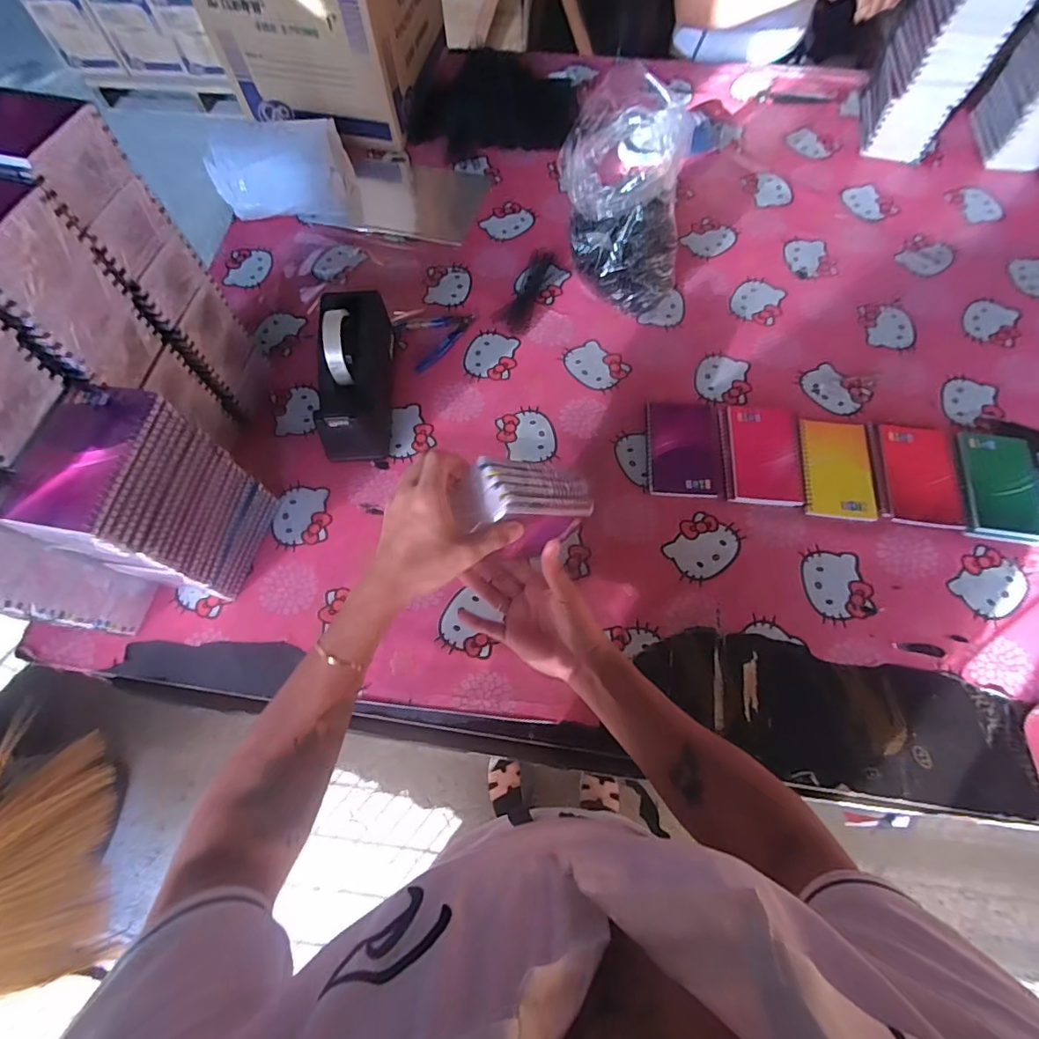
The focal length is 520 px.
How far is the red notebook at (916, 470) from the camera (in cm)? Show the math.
Edges: (921, 428), (921, 525)
True size across the view ≈ 11.8 cm
Size in the image = 525 − 428 = 97 px
Depth = focal length × true size / size in the image = 520 × 11.8 / 97 = 63.3 cm
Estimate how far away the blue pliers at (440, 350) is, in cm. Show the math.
Edges: (393, 320), (473, 320)
True size across the view ≈ 11.4 cm
Size in the image = 473 − 393 = 80 px
Depth = focal length × true size / size in the image = 520 × 11.4 / 80 = 74.1 cm
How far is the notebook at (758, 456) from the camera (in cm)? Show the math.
Edges: (764, 408), (765, 505)
True size across the view ≈ 12.1 cm
Size in the image = √((765 − 764)² + (505 − 408)²) = 97 px
Depth = focal length × true size / size in the image = 520 × 12.1 / 97 = 64.9 cm
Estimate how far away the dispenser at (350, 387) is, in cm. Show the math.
Edges: (356, 291), (352, 461)
True size across the view ≈ 21.4 cm
Size in the image = √((356 − 352)² + (461 − 291)²) = 170 px
Depth = focal length × true size / size in the image = 520 × 21.4 / 170 = 65.5 cm
